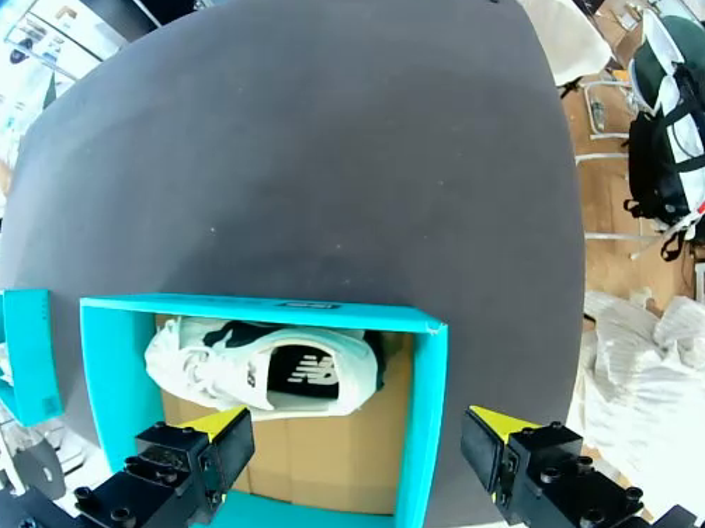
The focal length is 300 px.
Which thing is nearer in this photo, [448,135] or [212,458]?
[212,458]

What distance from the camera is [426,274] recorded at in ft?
1.084

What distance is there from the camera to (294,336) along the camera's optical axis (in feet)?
0.822

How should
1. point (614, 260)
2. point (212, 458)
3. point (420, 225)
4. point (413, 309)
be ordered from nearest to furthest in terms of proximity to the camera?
point (212, 458)
point (413, 309)
point (420, 225)
point (614, 260)

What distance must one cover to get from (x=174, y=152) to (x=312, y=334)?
366 mm

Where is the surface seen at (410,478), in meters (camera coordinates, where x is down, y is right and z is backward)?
(0.207, 0.057, -0.231)

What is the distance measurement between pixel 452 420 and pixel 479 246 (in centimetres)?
21.4

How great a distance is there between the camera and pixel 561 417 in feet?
0.968

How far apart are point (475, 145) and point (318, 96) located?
0.219m

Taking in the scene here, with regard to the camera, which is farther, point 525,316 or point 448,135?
point 448,135

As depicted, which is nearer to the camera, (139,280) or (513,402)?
(513,402)

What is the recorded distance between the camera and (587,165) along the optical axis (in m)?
1.035

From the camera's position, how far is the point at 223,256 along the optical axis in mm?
356

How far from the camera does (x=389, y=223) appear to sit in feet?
1.113

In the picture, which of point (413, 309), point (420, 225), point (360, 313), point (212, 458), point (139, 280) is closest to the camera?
point (212, 458)

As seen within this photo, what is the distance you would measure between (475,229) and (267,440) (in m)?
0.372

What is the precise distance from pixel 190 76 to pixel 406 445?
0.668m

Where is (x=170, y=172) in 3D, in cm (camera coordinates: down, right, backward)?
(-14.8, -27.6, -37.9)

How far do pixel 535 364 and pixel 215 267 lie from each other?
0.428 meters

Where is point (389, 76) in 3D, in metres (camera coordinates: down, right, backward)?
(-0.267, 0.050, -0.358)

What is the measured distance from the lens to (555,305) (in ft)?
1.021

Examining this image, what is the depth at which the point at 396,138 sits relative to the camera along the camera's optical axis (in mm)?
348

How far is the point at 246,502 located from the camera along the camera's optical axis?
0.301m
